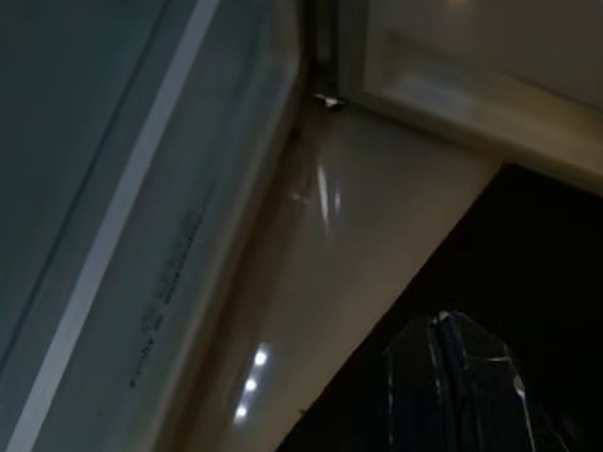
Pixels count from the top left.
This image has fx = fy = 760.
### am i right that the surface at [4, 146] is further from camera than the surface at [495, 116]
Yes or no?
no

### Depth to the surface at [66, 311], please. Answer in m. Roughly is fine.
That's 0.37 m.

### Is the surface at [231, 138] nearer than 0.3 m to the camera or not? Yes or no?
no

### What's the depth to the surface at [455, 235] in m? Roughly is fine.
0.66 m or so.

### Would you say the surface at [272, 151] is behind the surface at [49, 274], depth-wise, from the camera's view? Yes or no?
yes

